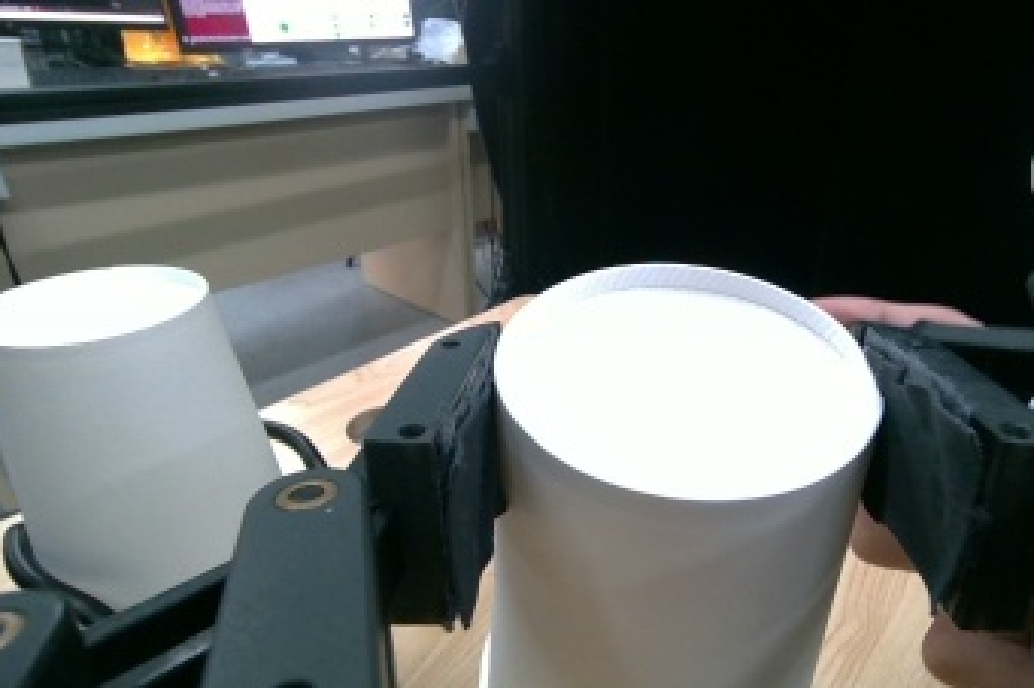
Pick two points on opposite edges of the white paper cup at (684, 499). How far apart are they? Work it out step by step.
Physical size ≈ 4.8 cm
Endpoints: (508, 492), (854, 506)
Size in pixels = sqrt((854 - 508)^2 + (506 - 492)^2) = 346 px
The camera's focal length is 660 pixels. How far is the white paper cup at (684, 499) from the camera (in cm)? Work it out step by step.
Distance from the camera = focal length * physical size / size in pixels = 660 * 4.8 / 346 = 9.2 cm
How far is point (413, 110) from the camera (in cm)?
169.9
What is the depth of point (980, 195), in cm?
89.2
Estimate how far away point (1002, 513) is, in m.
0.073
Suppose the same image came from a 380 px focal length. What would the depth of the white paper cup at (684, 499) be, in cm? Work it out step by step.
Distance from the camera = focal length * physical size / size in pixels = 380 * 4.8 / 346 = 5.3 cm
